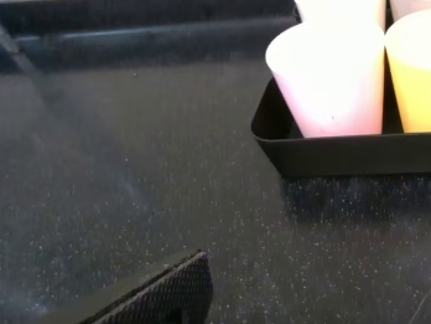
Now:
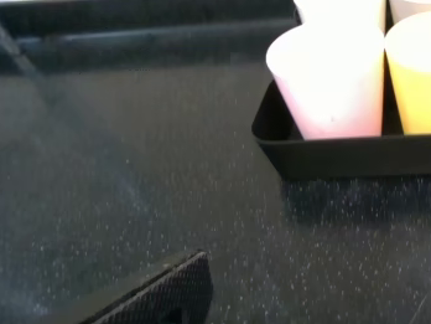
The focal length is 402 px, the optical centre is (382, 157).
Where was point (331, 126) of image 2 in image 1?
[331, 124]
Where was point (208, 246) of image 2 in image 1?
[207, 245]
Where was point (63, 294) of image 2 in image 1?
[62, 293]
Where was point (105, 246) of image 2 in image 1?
[104, 245]
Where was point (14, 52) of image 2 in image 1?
[13, 51]
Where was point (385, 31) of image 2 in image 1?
[385, 29]
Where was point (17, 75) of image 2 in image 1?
[16, 73]
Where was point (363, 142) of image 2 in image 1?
[363, 140]
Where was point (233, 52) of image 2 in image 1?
[232, 50]
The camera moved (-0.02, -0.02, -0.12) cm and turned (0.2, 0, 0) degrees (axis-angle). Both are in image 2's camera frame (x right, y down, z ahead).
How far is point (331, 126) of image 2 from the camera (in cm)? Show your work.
Same point in image 1: (331, 124)
Lens distortion: small
Corrected for the turn = (331, 124) rotated by (-0.2, 0, 0) degrees = (331, 125)
Disparity in y = 125 - 126 = -1 px, too small to triangulate
Estimated depth ≈ 26.3 cm
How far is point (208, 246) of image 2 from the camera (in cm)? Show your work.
Same point in image 1: (207, 245)
Lens distortion: small
Corrected for the turn = (207, 245) rotated by (-0.2, 0, 0) degrees = (207, 246)
Disparity in x = 207 - 208 = -1 px, too small to triangulate
Estimated depth ≈ 26.3 cm
